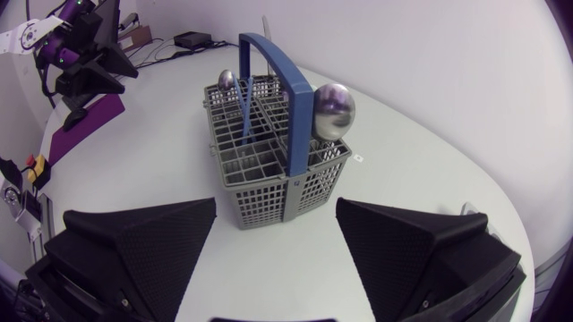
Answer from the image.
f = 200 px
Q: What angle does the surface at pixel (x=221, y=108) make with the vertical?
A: 89 deg
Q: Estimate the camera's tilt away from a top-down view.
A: 41 deg
